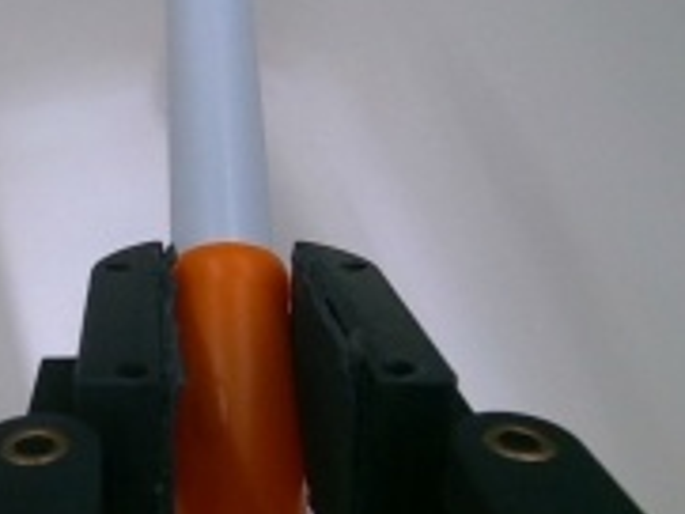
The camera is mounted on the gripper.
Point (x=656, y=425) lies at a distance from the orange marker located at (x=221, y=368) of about 0.141 m.
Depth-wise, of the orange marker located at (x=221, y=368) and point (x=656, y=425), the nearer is the orange marker located at (x=221, y=368).
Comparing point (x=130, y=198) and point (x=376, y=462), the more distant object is point (x=130, y=198).
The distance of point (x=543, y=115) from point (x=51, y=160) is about 0.159 m.
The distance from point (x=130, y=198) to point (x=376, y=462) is 0.215 m.
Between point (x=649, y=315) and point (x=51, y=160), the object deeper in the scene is point (x=51, y=160).
